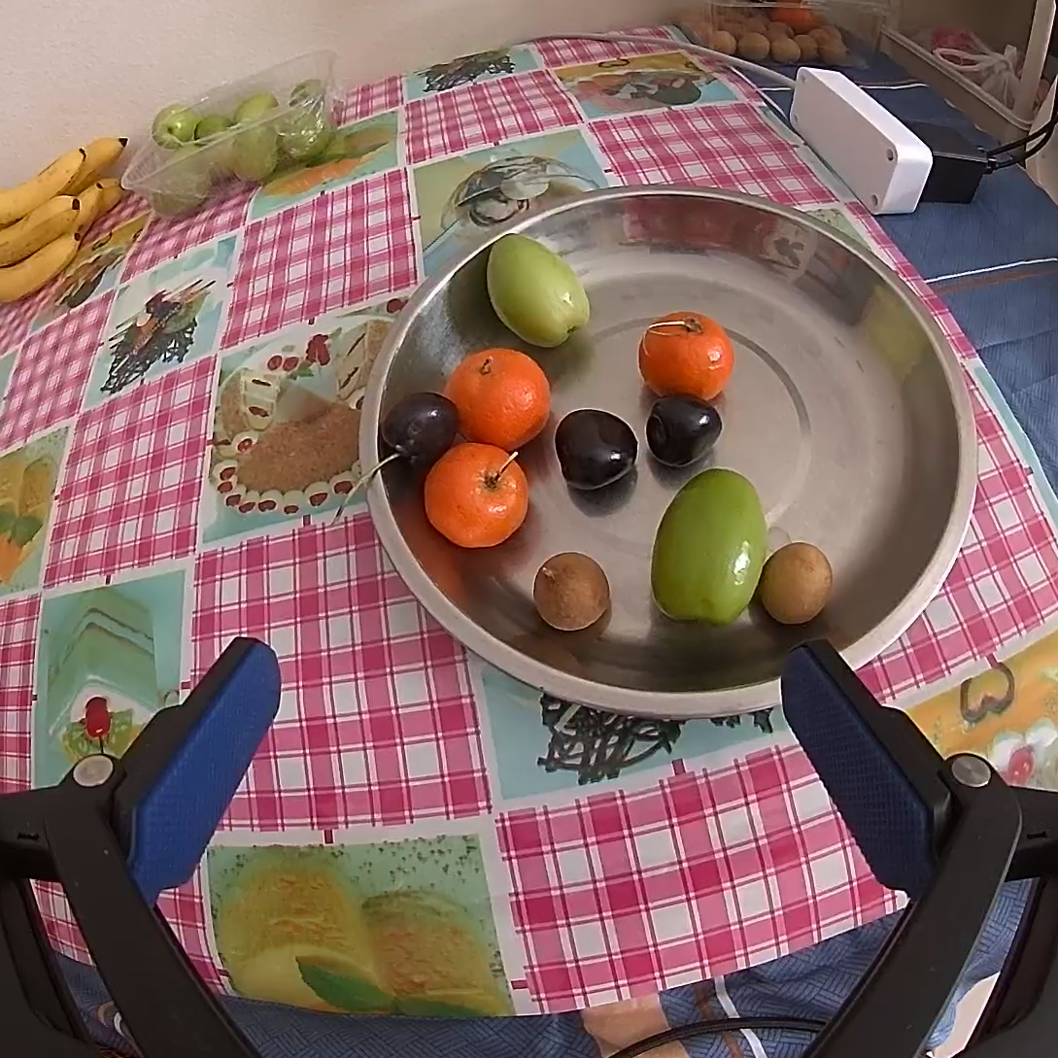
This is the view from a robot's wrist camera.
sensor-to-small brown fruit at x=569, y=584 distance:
18.3 centimeters
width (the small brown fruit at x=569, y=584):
2.4 centimeters
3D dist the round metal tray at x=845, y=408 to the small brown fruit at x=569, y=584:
13.6 centimeters
